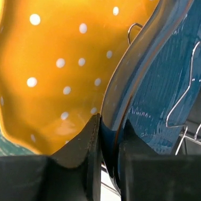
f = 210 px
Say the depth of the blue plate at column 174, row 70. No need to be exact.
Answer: 170 mm
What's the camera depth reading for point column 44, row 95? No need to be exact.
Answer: 176 mm
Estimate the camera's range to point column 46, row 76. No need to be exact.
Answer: 170 mm
